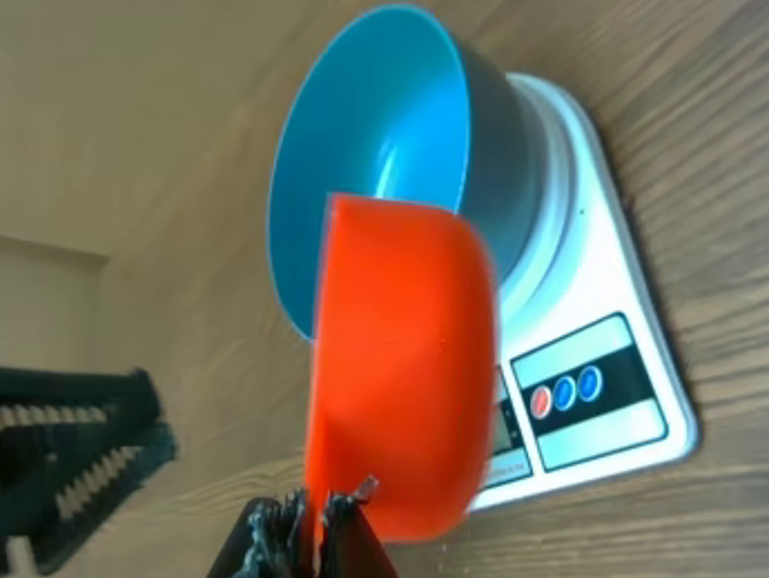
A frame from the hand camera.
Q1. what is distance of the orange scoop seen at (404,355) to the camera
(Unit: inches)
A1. about 4.2 inches

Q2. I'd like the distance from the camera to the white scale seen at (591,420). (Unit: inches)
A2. about 12.4 inches

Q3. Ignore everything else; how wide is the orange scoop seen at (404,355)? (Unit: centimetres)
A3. about 2.8 centimetres

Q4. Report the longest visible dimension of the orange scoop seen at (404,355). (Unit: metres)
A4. about 0.054 metres

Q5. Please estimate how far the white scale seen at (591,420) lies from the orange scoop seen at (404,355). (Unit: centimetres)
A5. about 23.9 centimetres

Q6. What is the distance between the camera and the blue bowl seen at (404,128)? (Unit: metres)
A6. about 0.408 metres

